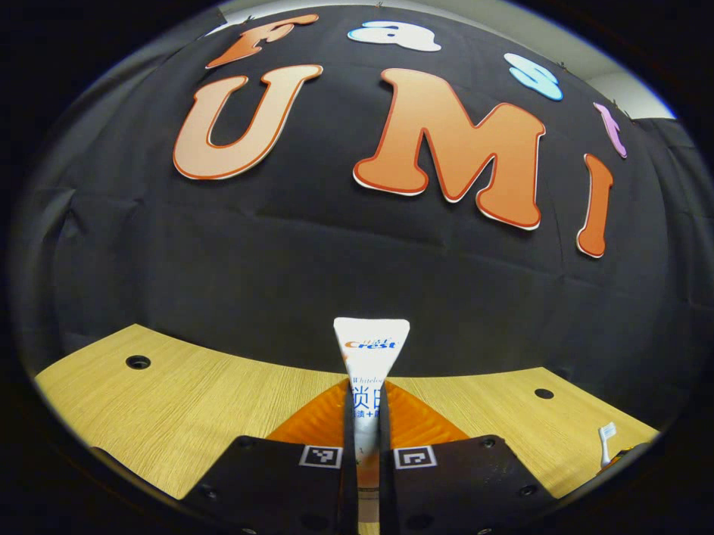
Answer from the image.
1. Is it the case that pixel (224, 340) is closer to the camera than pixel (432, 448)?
No.
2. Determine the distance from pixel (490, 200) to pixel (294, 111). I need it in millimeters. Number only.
399
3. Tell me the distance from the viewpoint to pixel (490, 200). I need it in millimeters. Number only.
371
